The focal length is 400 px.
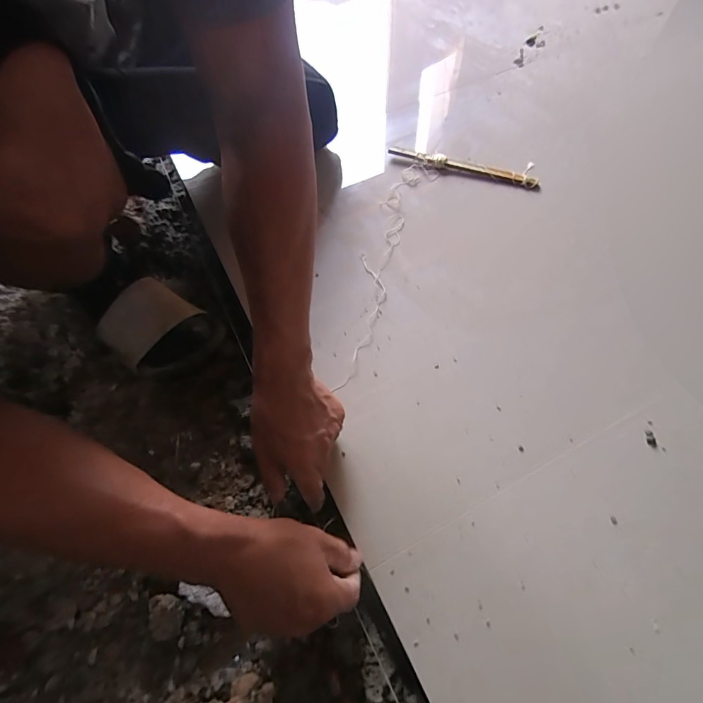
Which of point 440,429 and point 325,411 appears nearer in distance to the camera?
point 325,411

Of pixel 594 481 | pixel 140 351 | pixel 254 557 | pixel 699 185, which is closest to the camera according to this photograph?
pixel 254 557

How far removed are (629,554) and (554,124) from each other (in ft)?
2.07

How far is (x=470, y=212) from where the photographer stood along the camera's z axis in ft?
1.85

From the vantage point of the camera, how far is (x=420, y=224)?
55.1 centimetres

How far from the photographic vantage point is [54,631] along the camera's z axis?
34.0 centimetres

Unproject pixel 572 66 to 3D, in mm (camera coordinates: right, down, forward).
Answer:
(422, -543, 754)

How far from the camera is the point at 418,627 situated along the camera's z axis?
0.32 metres

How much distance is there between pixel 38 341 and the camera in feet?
1.71

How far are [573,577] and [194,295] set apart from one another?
0.54m

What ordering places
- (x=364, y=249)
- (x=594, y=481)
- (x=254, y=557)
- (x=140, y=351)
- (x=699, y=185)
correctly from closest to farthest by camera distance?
(x=254, y=557) → (x=594, y=481) → (x=140, y=351) → (x=364, y=249) → (x=699, y=185)

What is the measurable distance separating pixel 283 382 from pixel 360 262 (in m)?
0.24

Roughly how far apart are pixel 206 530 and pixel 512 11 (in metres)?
1.14

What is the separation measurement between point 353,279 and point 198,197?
294mm

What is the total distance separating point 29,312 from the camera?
0.54 meters

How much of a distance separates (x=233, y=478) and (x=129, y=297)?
0.806ft

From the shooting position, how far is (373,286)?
498 millimetres

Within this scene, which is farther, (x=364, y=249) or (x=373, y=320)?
(x=364, y=249)

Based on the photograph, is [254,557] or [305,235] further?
[305,235]

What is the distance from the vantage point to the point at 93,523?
24.4cm

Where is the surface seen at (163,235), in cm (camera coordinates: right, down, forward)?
(-28.7, -17.7, 60.4)

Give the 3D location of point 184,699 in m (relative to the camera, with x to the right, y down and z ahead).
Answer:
(-0.135, 0.281, 0.319)

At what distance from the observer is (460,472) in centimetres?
38.1
